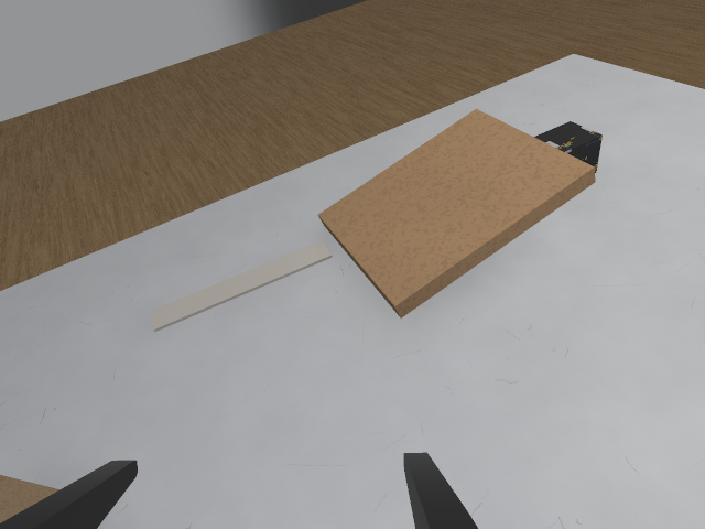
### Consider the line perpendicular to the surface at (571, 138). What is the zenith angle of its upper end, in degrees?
0°

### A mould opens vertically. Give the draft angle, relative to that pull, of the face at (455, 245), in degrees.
77°

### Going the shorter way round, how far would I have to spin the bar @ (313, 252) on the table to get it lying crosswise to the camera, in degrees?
24°

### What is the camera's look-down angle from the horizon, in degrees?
40°

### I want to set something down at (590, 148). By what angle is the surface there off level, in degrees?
90°

